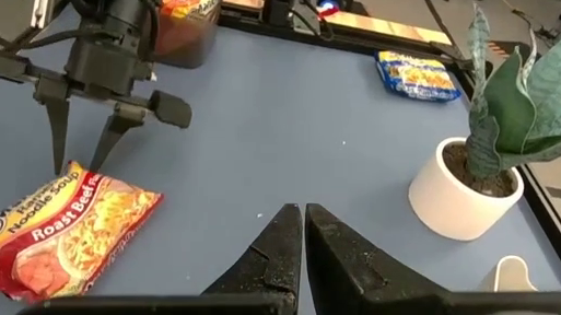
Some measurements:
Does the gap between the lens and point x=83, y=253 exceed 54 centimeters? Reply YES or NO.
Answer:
NO
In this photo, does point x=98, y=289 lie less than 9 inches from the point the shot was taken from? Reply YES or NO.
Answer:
NO
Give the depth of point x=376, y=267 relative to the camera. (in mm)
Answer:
Point x=376, y=267 sits about 67 millimeters away.
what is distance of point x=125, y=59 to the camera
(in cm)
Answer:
Looks like 30.0 centimeters.
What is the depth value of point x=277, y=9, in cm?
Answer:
About 65.4 centimeters.
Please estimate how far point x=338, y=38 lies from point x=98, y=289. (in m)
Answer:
About 0.576 meters apart.
